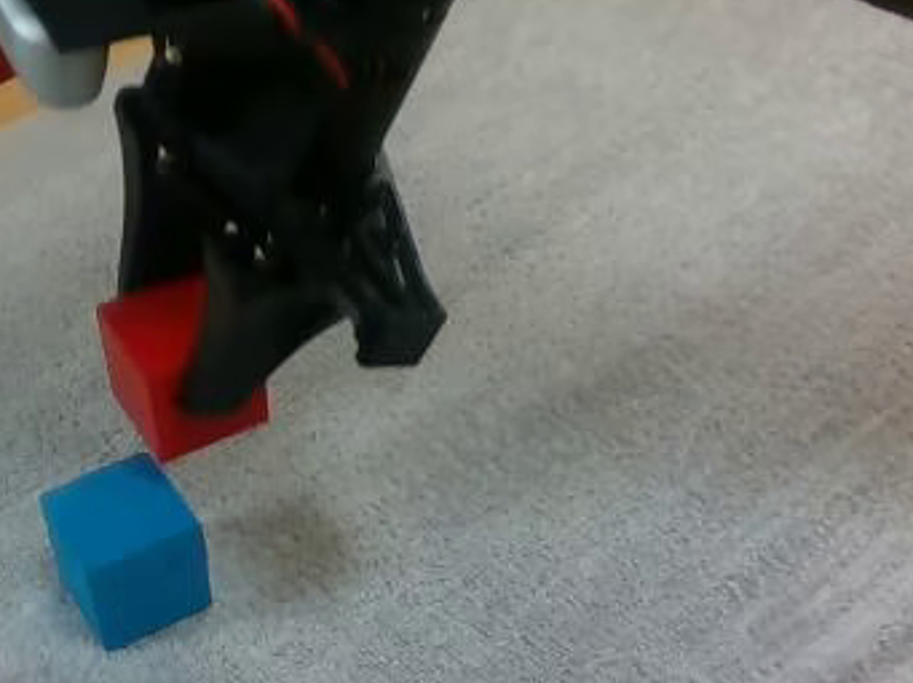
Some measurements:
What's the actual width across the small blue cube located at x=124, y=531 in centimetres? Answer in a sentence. That'd be about 4.8 cm.
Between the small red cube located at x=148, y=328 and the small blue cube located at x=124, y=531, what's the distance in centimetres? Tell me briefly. Best guess: 6.2 cm.
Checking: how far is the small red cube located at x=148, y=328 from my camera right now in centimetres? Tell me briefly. Depth: 46.6 cm.
